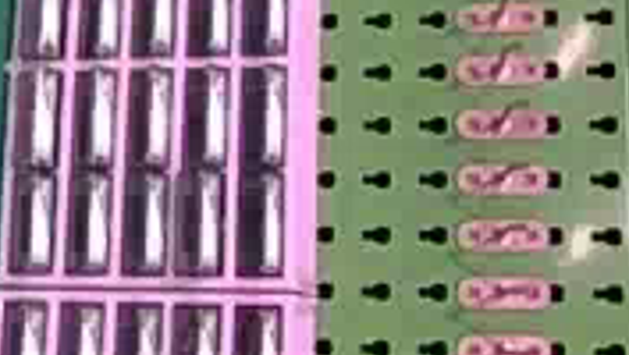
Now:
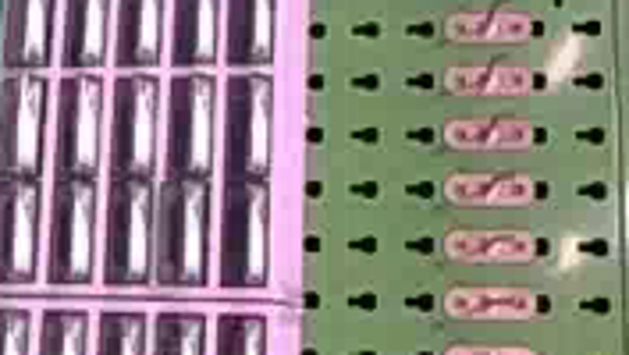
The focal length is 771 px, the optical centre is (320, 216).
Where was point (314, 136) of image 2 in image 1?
[327, 127]
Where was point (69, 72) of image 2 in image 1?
[83, 65]
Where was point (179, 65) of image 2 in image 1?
[193, 57]
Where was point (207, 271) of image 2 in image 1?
[223, 261]
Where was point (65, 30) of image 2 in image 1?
[80, 22]
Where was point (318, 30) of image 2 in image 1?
[330, 21]
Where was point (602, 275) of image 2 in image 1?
[615, 264]
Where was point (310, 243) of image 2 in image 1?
[325, 233]
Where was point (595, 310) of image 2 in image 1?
[609, 299]
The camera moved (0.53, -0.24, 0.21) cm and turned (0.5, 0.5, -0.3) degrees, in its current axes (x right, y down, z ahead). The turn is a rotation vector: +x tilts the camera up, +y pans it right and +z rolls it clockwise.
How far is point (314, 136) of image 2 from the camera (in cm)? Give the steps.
Same point in image 1: (327, 127)
Lens distortion: small
Without the rotation = (327, 127) rotated by (-0.5, -0.5, 0.3) degrees = (321, 134)
Shift in x = 321 − 314 = 7 px, too small to triangulate
Depth by eye ≈ 70.4 cm
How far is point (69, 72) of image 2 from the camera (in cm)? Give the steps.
Same point in image 1: (83, 65)
Lens distortion: small
Without the rotation = (83, 65) rotated by (-0.5, -0.5, 0.3) degrees = (77, 70)
Shift in x = 77 − 69 = 8 px, too small to triangulate
Depth by eye ≈ 56.1 cm
